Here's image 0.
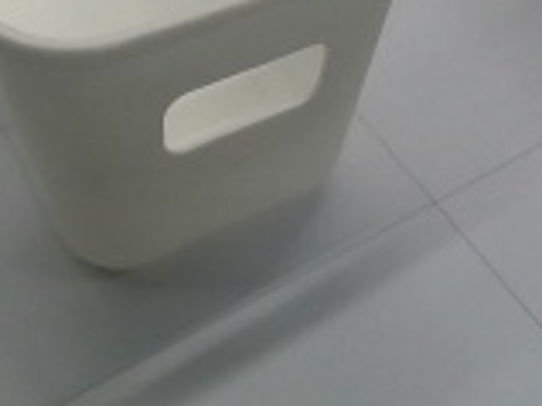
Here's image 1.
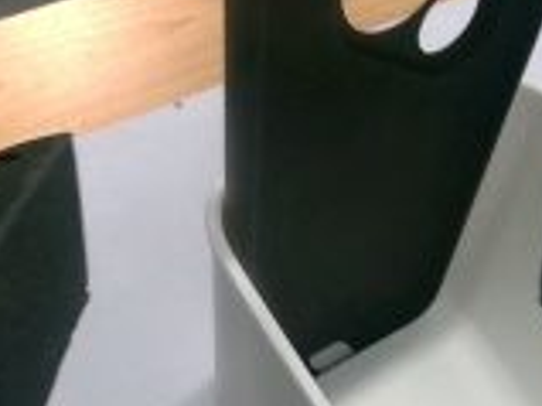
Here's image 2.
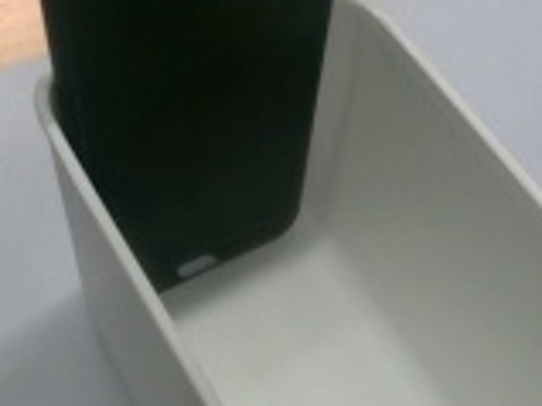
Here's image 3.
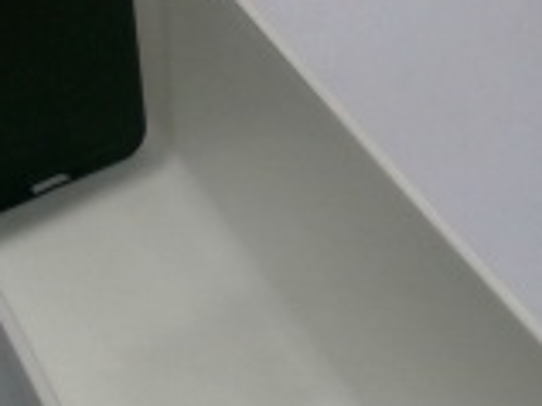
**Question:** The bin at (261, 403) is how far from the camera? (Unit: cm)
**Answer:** 23.1

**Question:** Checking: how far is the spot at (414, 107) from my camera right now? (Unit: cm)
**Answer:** 32.8

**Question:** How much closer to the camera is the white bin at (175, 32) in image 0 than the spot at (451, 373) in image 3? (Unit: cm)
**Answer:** 4.6

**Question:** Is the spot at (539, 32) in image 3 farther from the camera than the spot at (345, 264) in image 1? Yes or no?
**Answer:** yes

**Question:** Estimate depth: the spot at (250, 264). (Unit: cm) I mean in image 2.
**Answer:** 26.0

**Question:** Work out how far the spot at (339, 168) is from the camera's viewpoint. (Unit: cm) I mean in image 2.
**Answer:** 24.8

